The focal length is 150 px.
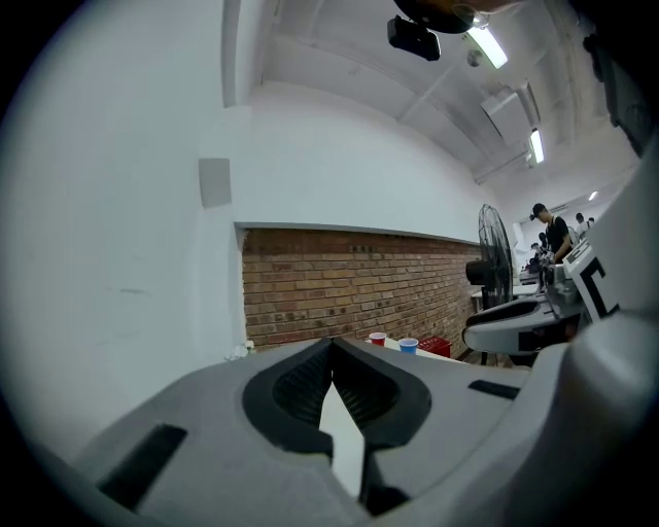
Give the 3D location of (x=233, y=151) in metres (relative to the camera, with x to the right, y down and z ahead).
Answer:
(-0.540, -0.629, 0.678)

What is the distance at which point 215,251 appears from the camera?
604mm

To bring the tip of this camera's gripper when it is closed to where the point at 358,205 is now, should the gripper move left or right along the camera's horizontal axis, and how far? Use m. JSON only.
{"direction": "right", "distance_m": 0.185}

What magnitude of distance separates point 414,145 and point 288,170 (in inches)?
66.54

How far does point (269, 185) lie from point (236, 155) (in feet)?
0.941

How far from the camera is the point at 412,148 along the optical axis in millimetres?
1446

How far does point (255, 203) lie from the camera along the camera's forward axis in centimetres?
74.8

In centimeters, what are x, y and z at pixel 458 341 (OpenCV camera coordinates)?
(147.4, 88.9, 136.1)

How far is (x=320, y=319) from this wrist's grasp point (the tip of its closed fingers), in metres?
0.858

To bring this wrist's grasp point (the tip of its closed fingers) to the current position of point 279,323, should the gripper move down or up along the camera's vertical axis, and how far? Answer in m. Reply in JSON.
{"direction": "down", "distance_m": 0.290}

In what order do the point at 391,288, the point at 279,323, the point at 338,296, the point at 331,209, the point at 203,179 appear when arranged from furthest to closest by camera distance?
1. the point at 391,288
2. the point at 338,296
3. the point at 331,209
4. the point at 279,323
5. the point at 203,179

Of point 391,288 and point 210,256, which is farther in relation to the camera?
point 391,288

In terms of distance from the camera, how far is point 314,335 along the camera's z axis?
88.4 cm

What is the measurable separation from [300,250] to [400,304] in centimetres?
86.1

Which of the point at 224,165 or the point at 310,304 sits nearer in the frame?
the point at 224,165

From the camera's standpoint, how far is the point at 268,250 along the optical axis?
88.7cm

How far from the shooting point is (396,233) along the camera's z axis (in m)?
1.134

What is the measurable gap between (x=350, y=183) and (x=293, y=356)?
43.38 inches

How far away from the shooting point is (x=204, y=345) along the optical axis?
1.654 ft

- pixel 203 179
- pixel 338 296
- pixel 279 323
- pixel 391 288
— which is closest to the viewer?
pixel 203 179

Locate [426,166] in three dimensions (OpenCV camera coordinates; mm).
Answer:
(1135, -1140, 1465)

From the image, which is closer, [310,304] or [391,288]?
[310,304]

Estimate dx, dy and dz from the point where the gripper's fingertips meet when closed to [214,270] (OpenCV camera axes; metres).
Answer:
(-0.509, -0.024, 0.479)

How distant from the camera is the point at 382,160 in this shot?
1.167 metres

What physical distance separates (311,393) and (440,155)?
2.897 m

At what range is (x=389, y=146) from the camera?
49.97 inches

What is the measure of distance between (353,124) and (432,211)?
3.705 ft
